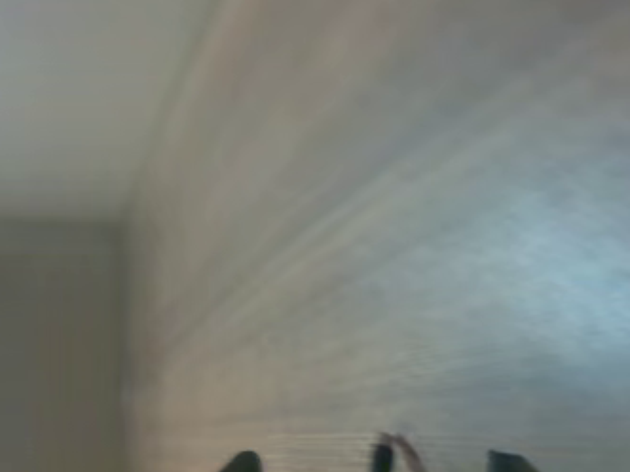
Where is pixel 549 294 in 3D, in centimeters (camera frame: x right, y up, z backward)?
(7.5, -1.9, -18.9)

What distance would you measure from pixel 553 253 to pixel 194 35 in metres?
0.482

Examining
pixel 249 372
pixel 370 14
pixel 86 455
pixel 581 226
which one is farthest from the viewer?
pixel 86 455

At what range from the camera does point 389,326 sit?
0.274m

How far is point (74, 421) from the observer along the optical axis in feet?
2.966

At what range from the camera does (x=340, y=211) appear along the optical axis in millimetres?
327

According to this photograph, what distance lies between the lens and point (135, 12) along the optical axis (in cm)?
55.7

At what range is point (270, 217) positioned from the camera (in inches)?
16.53

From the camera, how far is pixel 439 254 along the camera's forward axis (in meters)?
0.244

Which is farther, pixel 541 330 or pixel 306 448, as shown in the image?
pixel 306 448

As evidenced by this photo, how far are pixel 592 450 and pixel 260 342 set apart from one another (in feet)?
0.925

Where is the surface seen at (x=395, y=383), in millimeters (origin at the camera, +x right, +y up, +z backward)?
(36, -65, -268)

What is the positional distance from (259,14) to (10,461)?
712mm

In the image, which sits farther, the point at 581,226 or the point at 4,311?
the point at 4,311

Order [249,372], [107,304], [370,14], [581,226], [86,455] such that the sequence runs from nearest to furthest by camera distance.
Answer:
[581,226], [370,14], [249,372], [86,455], [107,304]

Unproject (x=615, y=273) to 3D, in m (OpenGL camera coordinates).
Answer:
(0.086, -0.011, -0.166)

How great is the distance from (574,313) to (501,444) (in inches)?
2.20

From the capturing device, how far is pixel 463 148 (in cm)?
23.4

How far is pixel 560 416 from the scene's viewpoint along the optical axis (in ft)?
0.594

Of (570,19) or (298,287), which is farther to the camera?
(298,287)

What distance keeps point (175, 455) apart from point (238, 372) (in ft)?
0.722

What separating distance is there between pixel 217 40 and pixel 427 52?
35.0 cm

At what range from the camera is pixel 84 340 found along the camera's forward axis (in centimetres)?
94.1
